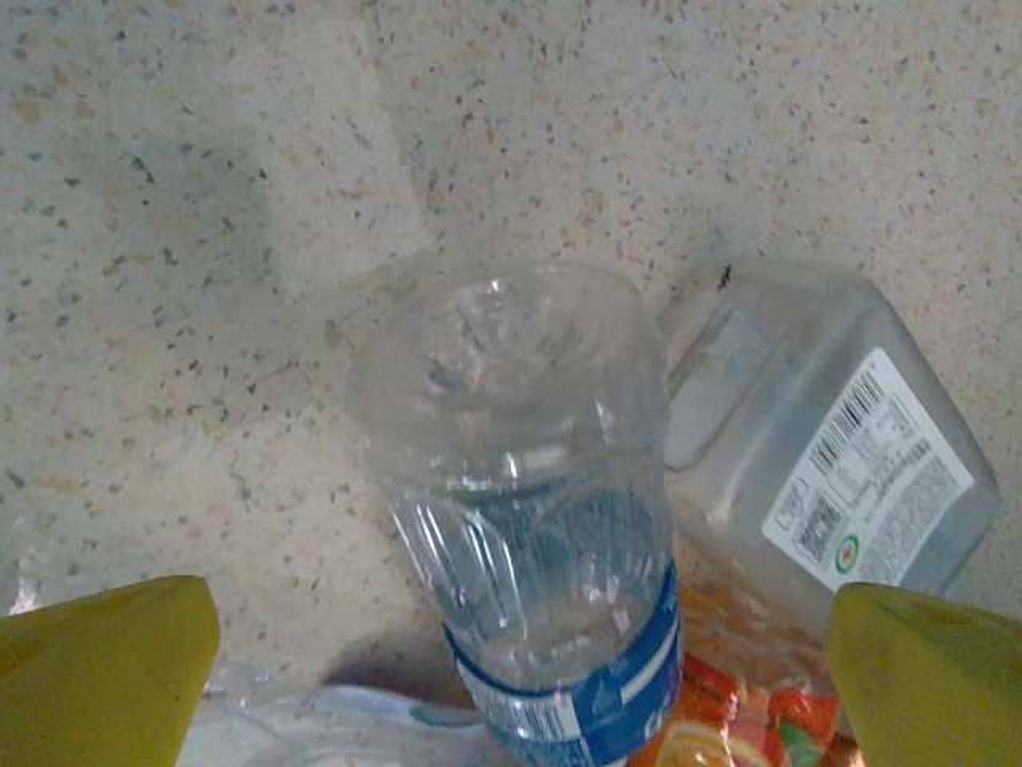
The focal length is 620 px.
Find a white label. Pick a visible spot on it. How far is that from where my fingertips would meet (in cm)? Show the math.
Where the fingertips would meet: pixel (519, 611), depth ~ 9.3 cm
White label: pixel (879, 478), depth ~ 18.8 cm
Forward = object depth - fingertip depth = 18.8 - 9.3 = 9.5 cm
Right of the fingertips ~ 11.1 cm
Down from the fingertips ~ -0.5 cm
Straight-line distance = sqrt(forward**2 + right**2 + down**2) = sqrt(9.5**2 + 11.1**2 + (-0.5)**2) = 14.6 cm
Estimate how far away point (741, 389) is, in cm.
16.4
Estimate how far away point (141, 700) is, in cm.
7.7
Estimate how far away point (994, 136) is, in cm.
25.0
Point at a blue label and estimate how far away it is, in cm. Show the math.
Location: (591, 723)
Edge pixels: (481, 712), (681, 651)
Span in the image = sqrt((681 - 481)**2 + (712 - 651)**2) = 209 px
Physical span ~ 5.2 cm
Distance = focal length * physical span / span in the image = 620 * 5.2 / 209 = 15.4 cm
